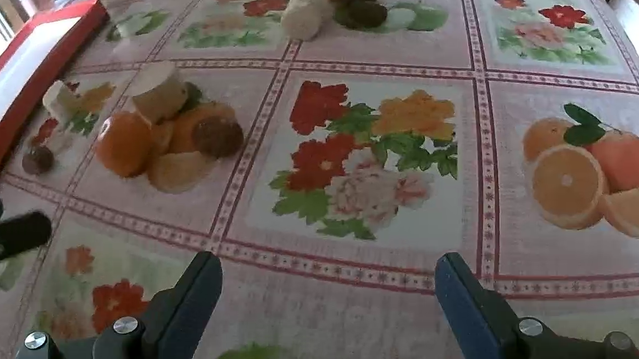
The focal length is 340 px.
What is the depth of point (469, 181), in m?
0.148
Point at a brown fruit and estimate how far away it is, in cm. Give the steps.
Position in the image: (217, 137)
Edges: (218, 116), (218, 158)
Size in the image = 158 − 116 = 42 px
True size ≈ 2.2 cm
Distance from the camera = focal length × true size / size in the image = 340 × 2.2 / 42 = 17.8 cm
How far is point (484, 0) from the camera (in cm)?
22.3
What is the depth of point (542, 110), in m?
0.158
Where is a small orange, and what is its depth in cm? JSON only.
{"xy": [124, 144], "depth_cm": 16.3}
